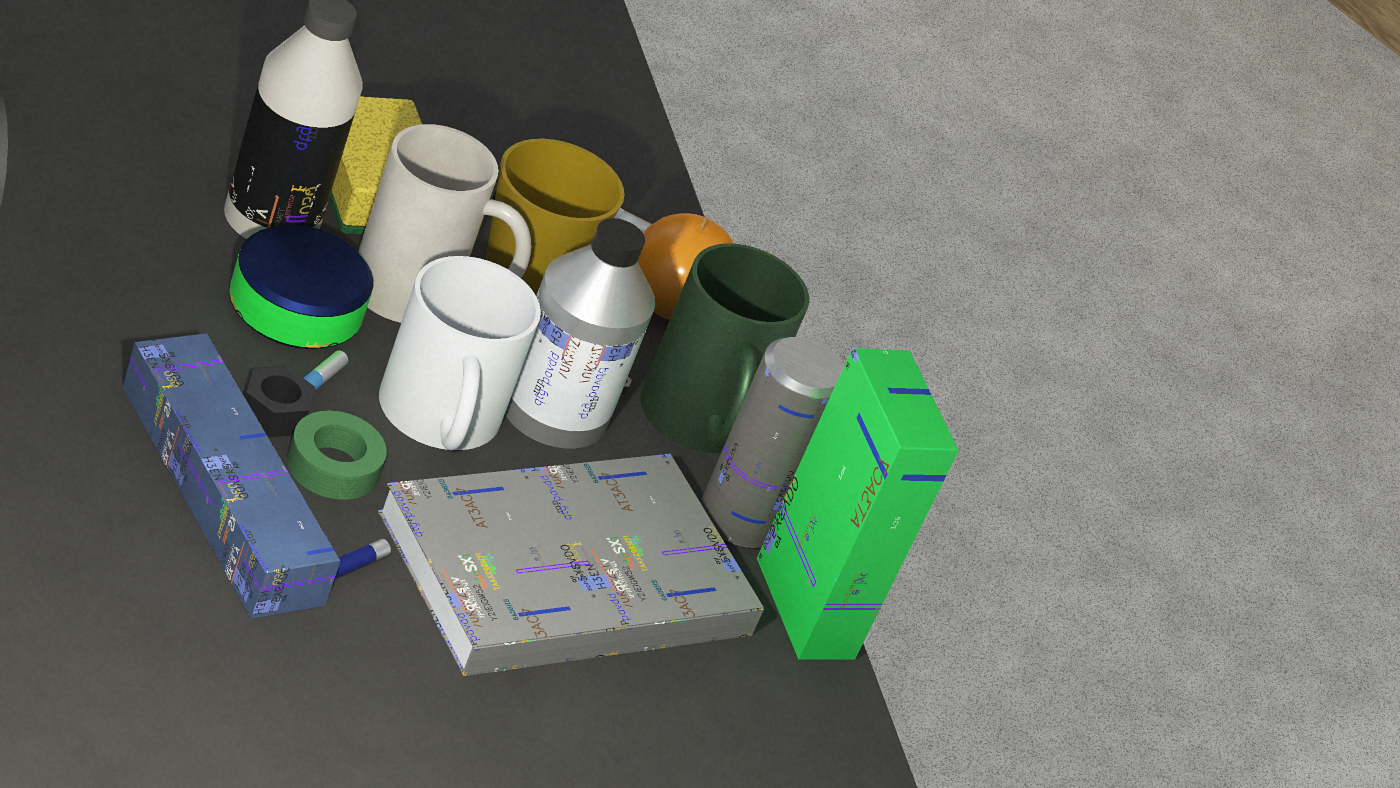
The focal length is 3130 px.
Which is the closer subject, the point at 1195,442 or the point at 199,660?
the point at 199,660

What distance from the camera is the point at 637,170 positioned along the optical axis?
2179 mm

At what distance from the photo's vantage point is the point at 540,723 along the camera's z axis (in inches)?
68.98

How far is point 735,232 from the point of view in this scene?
3.340 meters

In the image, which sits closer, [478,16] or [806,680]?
[806,680]

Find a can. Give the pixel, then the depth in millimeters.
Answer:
(770, 438), 1857 millimeters

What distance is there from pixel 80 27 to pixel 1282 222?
1.945 m

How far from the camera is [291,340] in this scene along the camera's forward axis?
1.916m

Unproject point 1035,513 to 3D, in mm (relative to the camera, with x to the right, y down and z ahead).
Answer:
(337, 120, 3142)

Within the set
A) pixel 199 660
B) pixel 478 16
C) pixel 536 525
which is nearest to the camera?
pixel 199 660

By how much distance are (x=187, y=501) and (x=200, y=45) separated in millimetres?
451

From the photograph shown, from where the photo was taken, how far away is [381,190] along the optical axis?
6.362 ft

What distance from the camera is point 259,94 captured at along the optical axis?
1.938 meters

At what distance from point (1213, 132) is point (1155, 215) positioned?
0.764 ft

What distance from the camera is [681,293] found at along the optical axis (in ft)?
6.374

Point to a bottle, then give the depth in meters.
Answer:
(297, 125), 1.929 meters

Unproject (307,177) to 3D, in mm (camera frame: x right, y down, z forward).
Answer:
(-245, -135, 1957)

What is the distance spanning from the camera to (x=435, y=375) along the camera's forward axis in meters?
1.864

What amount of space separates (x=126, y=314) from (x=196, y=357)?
3.54 inches
